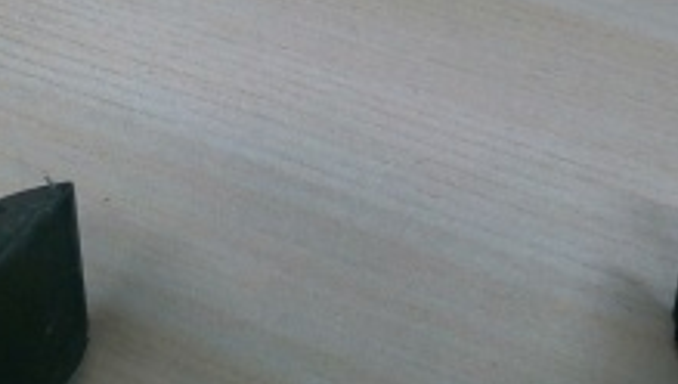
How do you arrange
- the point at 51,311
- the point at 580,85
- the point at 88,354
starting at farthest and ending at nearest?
the point at 580,85
the point at 88,354
the point at 51,311

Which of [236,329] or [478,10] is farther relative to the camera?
[478,10]

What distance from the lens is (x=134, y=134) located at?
11.7 centimetres

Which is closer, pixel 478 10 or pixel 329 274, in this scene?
pixel 329 274

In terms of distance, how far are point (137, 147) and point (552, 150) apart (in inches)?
2.83

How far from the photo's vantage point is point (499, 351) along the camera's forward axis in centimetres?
10.2

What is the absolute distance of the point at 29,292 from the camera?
0.230 feet

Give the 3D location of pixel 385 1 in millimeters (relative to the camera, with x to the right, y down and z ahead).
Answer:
(9, -37, 130)

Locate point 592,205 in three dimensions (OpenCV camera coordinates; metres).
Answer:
(0.042, 0.002, 0.113)

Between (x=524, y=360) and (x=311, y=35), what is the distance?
0.069 metres

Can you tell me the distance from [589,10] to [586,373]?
69mm

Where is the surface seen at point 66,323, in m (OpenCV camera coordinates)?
(-0.033, 0.016, 0.081)

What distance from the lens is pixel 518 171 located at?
0.378ft

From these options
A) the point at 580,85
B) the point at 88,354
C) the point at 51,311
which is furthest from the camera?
the point at 580,85

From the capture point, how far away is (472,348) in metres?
0.102

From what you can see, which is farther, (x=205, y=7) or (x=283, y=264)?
(x=205, y=7)

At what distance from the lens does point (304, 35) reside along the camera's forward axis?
4.99 inches

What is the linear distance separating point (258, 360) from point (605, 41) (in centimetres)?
8.6

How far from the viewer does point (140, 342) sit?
102mm

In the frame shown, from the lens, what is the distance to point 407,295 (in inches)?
4.16

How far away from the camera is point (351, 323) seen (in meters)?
0.104

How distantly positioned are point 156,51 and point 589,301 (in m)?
0.087

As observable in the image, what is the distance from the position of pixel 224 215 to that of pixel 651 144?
0.074 metres
